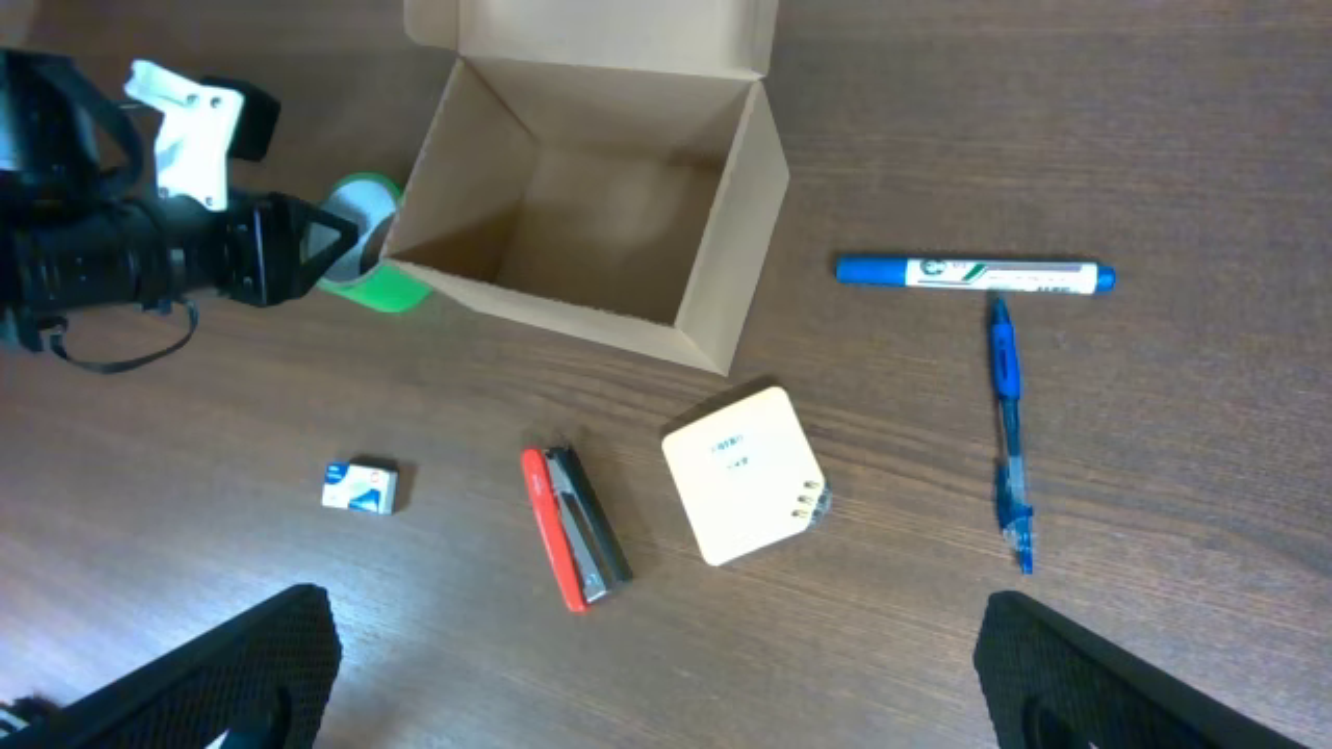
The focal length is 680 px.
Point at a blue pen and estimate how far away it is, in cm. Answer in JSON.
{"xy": [1010, 481], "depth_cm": 34.5}
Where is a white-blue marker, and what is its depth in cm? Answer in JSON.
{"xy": [862, 269], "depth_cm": 38.5}
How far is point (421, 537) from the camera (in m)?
0.459
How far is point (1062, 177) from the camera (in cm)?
37.2
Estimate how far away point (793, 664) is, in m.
0.366
